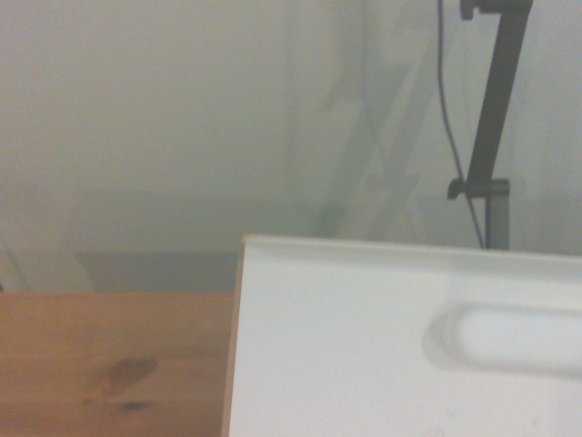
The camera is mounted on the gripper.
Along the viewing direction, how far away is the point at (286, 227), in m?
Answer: Approximately 1.046 meters.
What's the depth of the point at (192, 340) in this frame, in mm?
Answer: 589 millimeters or so.
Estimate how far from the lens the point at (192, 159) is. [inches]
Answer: Somewhere near 36.8 inches.
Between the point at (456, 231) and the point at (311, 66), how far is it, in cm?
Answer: Approximately 44.7 centimeters.
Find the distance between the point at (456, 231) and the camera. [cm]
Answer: The camera is 105.8 centimeters from the point at (456, 231).
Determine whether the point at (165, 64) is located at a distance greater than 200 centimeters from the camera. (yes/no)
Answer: No
